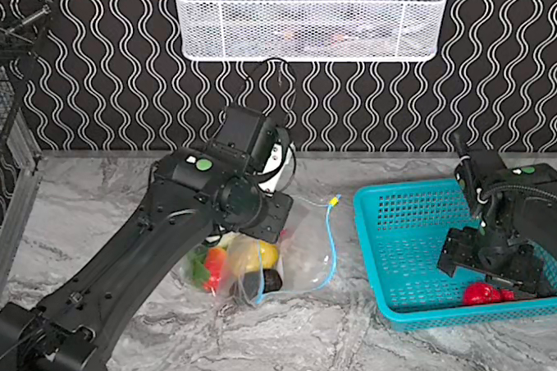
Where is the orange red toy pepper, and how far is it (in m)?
(216, 267), 0.984 m
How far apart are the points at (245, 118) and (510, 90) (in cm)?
68.9
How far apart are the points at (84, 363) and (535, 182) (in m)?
0.52
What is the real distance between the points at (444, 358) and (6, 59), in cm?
81.6
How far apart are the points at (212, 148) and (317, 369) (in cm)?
43.5
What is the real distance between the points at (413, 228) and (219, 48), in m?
0.46
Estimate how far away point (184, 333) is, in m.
0.98
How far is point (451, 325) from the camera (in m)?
0.97
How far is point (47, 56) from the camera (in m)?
1.09
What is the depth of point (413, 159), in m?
1.23
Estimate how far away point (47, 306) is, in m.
0.49
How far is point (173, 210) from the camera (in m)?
0.57
